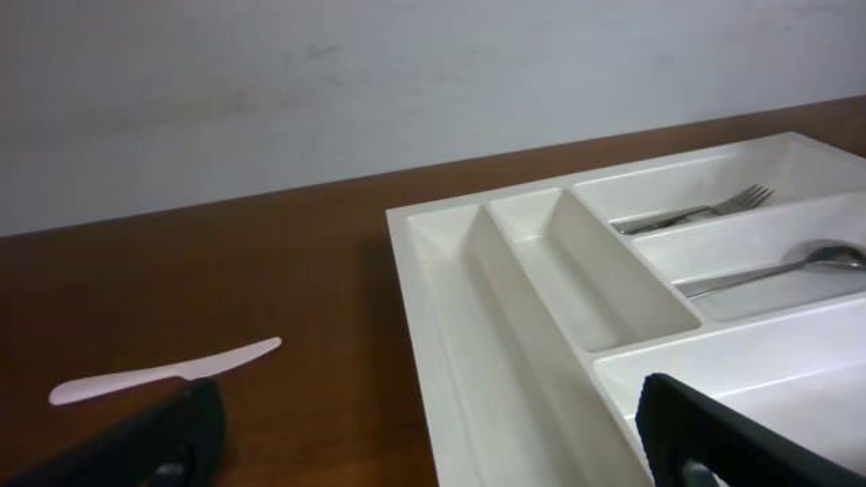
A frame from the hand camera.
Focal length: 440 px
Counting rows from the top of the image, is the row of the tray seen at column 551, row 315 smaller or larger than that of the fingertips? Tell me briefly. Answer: The row number is smaller for the tray seen at column 551, row 315.
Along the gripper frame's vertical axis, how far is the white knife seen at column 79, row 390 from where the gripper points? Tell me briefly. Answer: Go 17.8 cm down.
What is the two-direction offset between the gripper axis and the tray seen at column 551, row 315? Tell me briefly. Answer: Move the gripper 7.4 cm right and 9.0 cm down.
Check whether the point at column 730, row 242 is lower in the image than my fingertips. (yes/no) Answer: No.
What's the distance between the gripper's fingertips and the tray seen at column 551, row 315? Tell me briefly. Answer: The tray is 19.7 cm away.
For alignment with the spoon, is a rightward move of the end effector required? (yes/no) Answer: yes
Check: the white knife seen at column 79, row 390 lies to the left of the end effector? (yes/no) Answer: yes
